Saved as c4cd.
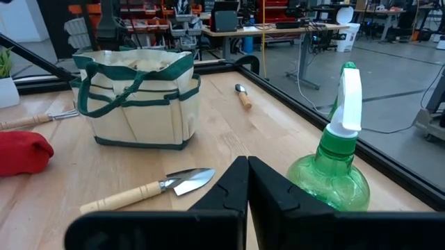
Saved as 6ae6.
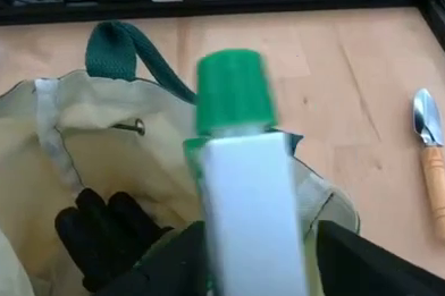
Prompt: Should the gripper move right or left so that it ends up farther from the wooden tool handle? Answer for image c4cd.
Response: Right

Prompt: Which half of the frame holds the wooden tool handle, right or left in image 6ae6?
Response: Right

